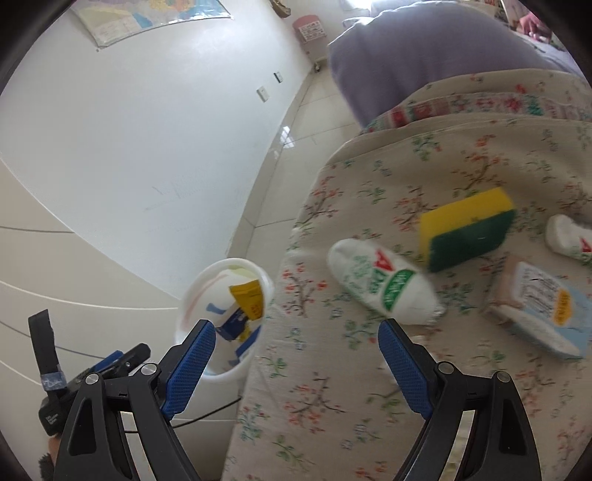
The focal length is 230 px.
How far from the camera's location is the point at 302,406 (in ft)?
0.581

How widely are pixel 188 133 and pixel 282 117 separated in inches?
30.55

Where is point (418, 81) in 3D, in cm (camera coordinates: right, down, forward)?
(11.7, -17.3, 14.7)

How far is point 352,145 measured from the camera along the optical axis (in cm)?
24.0

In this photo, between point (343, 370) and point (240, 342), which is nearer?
point (343, 370)

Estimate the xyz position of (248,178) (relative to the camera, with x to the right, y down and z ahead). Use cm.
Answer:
(-20.3, -33.3, 87.4)

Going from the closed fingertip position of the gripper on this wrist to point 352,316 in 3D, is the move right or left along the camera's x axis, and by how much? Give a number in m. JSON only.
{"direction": "right", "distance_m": 0.049}

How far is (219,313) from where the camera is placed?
409 mm

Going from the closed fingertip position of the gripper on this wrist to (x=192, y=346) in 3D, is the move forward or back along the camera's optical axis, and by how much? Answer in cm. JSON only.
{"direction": "back", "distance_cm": 4.5}

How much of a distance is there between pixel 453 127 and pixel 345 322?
213mm

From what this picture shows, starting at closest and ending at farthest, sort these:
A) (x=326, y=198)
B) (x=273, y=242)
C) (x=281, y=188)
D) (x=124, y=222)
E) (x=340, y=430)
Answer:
(x=340, y=430), (x=326, y=198), (x=124, y=222), (x=273, y=242), (x=281, y=188)

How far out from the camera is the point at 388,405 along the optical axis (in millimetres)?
147

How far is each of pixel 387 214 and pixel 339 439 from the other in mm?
228

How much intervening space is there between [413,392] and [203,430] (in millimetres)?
555

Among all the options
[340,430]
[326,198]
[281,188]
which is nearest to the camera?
[340,430]

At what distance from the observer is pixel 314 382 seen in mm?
185

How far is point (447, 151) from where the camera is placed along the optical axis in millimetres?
163

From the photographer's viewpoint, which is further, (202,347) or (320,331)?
(320,331)

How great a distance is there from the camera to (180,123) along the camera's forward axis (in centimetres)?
56.9

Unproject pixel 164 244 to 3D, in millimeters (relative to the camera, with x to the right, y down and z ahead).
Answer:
(-354, -42, 532)

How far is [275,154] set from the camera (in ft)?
3.514

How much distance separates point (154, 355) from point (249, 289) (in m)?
0.250

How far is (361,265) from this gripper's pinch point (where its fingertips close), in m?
0.089

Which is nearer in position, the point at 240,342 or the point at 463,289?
the point at 463,289

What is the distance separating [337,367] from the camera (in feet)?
0.603

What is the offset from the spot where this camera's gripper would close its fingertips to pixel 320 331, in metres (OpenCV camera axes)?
(0.020, 0.031, 0.079)

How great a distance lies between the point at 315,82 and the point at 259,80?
42.55 inches
